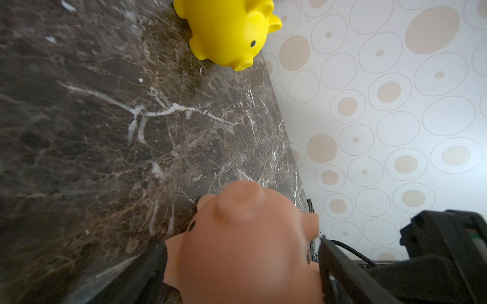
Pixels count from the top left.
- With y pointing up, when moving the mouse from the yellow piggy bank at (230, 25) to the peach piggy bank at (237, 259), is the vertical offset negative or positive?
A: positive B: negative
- B
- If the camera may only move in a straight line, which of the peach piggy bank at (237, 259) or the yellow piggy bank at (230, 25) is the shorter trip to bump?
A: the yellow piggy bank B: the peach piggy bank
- B
